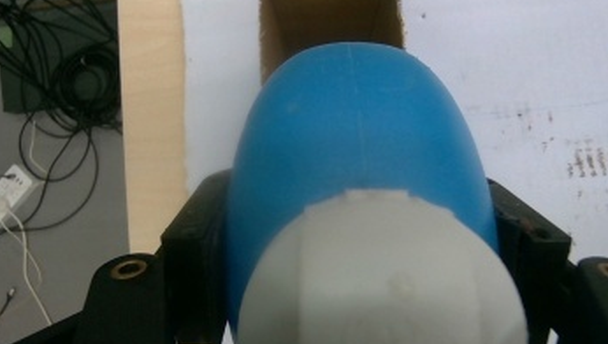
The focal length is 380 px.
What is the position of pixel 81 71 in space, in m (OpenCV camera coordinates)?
(-0.661, -0.301, 1.133)

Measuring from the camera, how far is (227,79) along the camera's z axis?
1.455 ft

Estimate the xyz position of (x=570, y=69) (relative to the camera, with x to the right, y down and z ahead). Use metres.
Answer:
(0.285, -0.110, 0.401)

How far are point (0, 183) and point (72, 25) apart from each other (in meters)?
0.544

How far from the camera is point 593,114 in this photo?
15.66 inches

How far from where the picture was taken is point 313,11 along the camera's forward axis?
32.7 centimetres

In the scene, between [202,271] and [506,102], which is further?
[506,102]

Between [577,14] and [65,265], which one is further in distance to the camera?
[65,265]

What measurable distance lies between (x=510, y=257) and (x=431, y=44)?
0.388 m

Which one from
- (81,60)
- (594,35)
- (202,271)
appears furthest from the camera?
(81,60)

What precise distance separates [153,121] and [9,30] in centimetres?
106.9

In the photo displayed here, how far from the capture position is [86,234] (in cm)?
116.4

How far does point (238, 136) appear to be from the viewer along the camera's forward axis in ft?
1.444

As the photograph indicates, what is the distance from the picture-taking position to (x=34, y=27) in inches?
45.29

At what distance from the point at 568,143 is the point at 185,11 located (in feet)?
1.492

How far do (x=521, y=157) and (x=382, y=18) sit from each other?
0.223 meters

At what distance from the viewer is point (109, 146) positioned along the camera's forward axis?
115.8cm

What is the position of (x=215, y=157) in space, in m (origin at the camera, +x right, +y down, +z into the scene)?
(-0.102, -0.017, 0.442)

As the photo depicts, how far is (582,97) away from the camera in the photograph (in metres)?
0.399

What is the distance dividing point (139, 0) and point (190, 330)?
49.5cm

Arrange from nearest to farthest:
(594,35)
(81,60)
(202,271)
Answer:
(202,271), (594,35), (81,60)

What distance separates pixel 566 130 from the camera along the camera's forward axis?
0.400 m

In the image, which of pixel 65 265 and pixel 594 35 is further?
pixel 65 265
